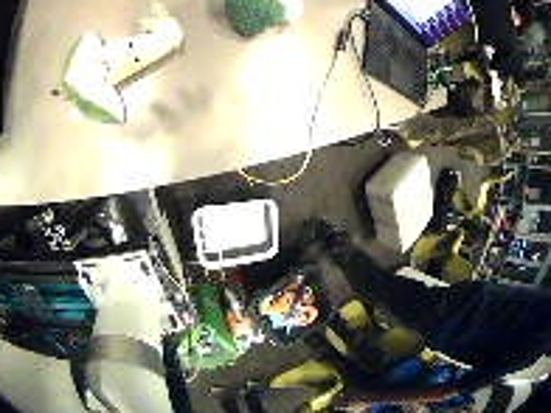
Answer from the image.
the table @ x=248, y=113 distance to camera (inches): 14.4
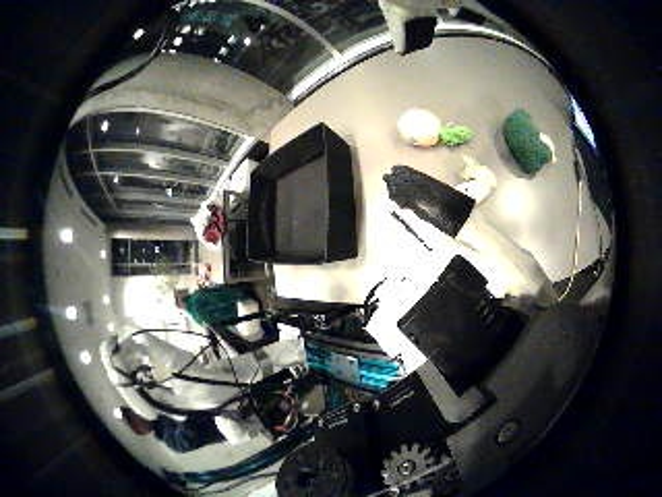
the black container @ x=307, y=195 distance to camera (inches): 22.3
